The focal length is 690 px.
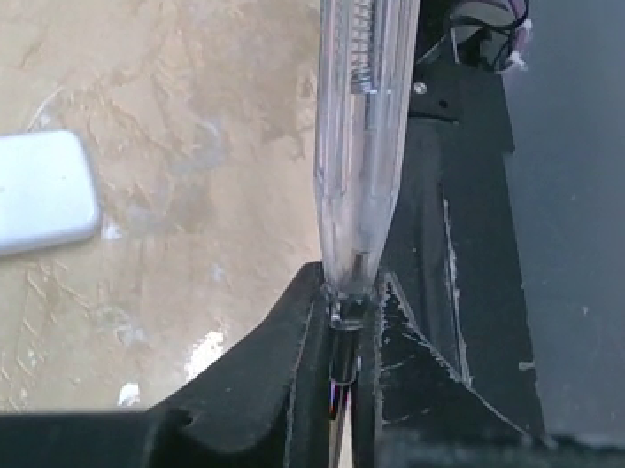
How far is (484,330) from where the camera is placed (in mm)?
394

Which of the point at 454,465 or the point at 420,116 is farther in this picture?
the point at 420,116

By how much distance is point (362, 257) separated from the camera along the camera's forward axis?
11.5 centimetres

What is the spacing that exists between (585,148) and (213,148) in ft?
0.903

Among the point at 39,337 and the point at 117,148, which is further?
the point at 117,148

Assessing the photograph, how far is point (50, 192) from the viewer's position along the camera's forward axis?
1.065ft

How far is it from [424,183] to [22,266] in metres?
0.224

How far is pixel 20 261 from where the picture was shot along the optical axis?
0.327m

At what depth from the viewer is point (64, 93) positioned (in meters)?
0.365

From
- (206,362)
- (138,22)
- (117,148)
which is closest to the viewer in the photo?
(206,362)

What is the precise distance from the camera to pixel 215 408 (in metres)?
0.081

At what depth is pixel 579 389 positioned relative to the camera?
40.5 cm

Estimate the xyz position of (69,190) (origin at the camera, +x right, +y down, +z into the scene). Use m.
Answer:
(-0.110, -0.021, 0.328)

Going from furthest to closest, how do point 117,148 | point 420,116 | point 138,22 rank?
point 420,116 > point 138,22 > point 117,148

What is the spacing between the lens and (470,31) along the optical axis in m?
0.483

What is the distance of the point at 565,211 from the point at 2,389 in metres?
0.343

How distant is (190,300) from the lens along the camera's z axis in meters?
0.349

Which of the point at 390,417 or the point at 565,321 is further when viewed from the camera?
the point at 565,321

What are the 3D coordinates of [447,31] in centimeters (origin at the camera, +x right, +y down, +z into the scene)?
(9.4, -14.3, 46.9)

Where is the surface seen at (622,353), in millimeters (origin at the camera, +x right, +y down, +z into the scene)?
(197, 76, 427)

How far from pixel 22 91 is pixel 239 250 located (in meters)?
0.135

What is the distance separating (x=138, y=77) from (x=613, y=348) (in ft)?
1.079

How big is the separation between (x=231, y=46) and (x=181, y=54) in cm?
3.2
